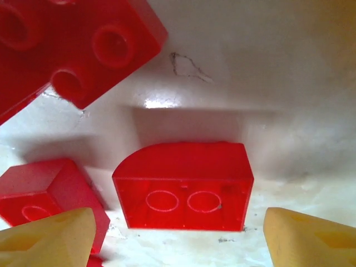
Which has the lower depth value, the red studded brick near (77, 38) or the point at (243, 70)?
the red studded brick near (77, 38)
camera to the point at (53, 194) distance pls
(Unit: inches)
3.4 in
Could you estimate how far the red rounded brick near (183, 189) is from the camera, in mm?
78 mm
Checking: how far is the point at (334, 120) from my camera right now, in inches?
3.3 in
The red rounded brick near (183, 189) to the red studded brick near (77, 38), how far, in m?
0.056 m
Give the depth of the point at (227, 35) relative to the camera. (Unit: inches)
2.7 in
